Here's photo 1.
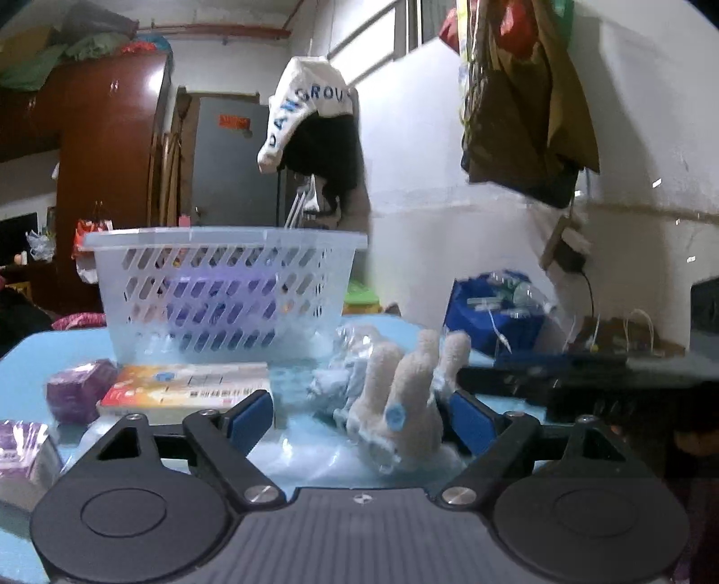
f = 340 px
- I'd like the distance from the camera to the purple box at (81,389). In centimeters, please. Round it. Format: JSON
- {"estimate_cm": 16}
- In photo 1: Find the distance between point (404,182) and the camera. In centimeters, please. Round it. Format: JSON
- {"estimate_cm": 116}
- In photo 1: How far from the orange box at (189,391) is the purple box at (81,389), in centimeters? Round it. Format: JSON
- {"estimate_cm": 8}
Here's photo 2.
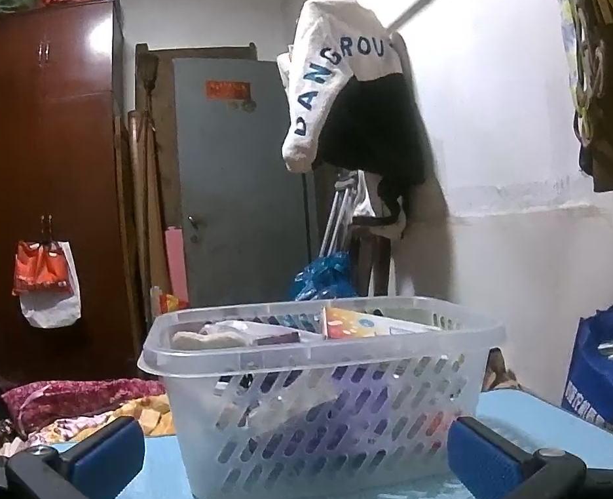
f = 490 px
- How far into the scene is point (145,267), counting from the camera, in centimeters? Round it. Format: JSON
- {"estimate_cm": 264}
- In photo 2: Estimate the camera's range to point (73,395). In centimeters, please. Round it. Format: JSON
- {"estimate_cm": 116}
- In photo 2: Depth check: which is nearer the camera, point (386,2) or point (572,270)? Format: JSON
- {"estimate": "point (572,270)"}
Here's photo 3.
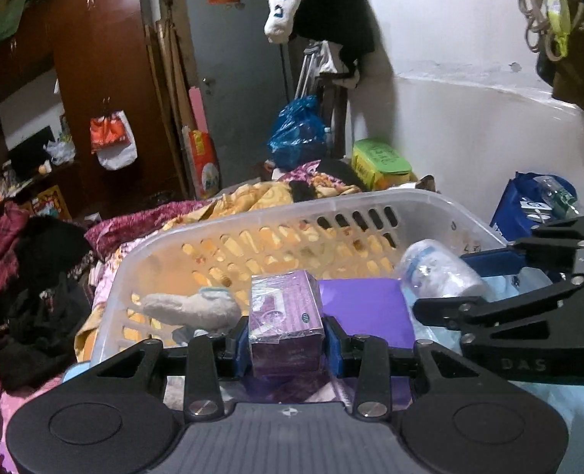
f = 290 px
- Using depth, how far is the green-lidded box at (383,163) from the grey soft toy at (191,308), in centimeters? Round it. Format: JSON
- {"estimate_cm": 103}
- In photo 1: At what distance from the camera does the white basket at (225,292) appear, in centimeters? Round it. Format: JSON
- {"estimate_cm": 28}
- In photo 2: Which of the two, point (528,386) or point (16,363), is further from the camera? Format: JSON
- {"estimate": "point (16,363)"}
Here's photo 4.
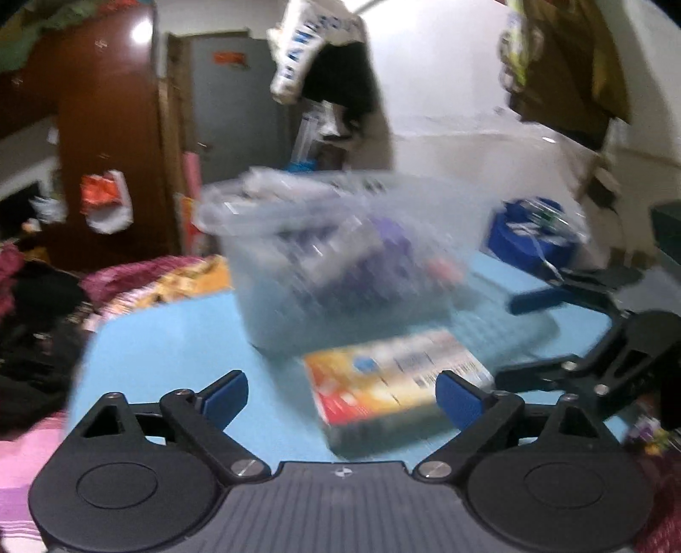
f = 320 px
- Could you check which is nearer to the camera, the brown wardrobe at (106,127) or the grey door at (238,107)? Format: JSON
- {"estimate": "brown wardrobe"}
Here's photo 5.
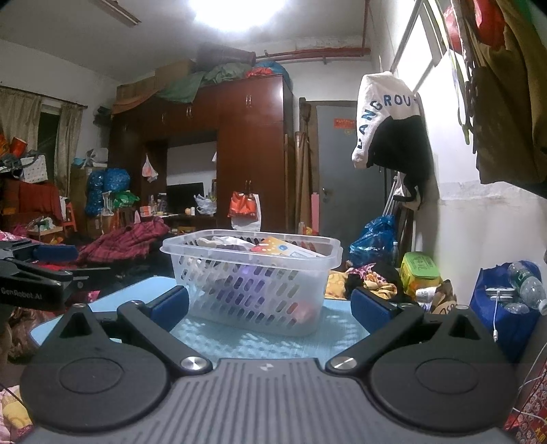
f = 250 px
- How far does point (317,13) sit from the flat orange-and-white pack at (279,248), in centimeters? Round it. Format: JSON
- {"estimate_cm": 304}
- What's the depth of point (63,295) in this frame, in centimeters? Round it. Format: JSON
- {"estimate_cm": 12}
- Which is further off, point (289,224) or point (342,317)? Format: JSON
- {"estimate": "point (289,224)"}
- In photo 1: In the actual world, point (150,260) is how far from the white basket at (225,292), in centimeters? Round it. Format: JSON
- {"estimate_cm": 8}
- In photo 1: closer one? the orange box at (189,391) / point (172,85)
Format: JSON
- {"estimate": "orange box at (189,391)"}
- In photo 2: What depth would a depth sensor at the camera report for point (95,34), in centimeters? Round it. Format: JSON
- {"estimate_cm": 227}
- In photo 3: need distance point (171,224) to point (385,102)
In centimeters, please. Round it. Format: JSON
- {"estimate_cm": 101}
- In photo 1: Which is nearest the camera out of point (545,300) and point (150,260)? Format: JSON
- {"estimate": "point (150,260)"}
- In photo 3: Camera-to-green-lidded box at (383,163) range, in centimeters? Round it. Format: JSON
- {"estimate_cm": 104}
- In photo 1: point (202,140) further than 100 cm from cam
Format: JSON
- {"estimate": true}
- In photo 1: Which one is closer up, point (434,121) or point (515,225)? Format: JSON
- {"estimate": "point (515,225)"}
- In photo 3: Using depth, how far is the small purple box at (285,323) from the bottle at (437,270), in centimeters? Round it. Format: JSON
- {"estimate_cm": 11}
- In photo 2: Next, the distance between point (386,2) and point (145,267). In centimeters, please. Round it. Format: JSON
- {"estimate_cm": 186}
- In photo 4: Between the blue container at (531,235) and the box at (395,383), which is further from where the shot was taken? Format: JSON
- {"estimate": "blue container"}
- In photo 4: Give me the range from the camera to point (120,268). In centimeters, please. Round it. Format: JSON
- {"estimate_cm": 98}
